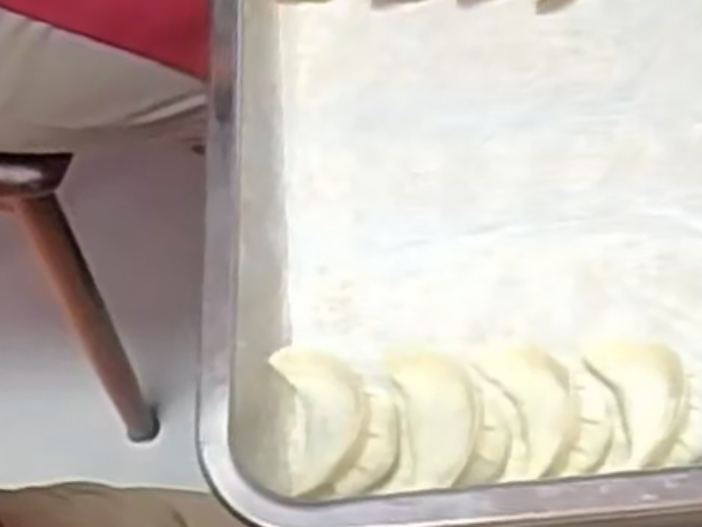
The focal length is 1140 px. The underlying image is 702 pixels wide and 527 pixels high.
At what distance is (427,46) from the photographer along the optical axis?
1.693ft

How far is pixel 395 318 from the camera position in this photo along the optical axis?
434mm

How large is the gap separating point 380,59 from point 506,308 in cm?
14.1

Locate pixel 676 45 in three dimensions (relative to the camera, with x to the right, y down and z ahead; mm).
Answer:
(149, -100, 515)

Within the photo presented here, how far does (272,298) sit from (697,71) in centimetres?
22.9

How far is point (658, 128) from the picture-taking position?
48.5 centimetres

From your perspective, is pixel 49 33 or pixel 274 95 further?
pixel 49 33

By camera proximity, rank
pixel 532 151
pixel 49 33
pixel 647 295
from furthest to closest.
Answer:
pixel 49 33
pixel 532 151
pixel 647 295

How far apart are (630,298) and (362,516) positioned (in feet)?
0.500

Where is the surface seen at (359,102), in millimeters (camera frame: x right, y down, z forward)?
(4, -70, 496)

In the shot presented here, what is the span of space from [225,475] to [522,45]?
10.36 inches

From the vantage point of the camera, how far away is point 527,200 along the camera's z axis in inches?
18.25

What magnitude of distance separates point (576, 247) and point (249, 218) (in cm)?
13.0

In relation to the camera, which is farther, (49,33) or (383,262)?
(49,33)

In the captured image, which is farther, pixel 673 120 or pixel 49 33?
pixel 49 33

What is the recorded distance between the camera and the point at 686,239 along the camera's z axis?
451 mm

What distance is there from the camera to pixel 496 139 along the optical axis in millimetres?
482

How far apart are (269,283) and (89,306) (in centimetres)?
57.8

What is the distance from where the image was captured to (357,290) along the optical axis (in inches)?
17.39

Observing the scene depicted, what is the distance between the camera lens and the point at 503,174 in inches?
18.65

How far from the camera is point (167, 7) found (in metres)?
0.642

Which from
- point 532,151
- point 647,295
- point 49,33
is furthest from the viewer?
point 49,33

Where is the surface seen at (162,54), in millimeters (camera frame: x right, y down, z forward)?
(-106, -118, 657)
